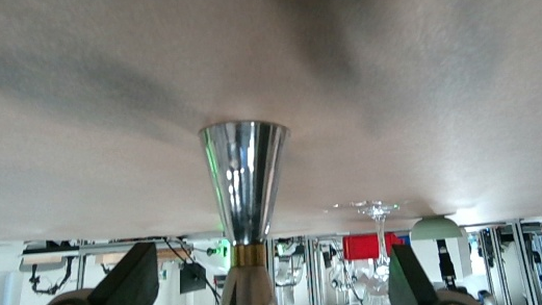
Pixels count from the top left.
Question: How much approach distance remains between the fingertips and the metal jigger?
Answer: 0.9 centimeters.

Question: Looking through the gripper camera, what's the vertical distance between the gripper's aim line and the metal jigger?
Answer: Up 4.7 centimeters.

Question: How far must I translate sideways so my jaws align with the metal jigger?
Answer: Left 1.3 centimeters.

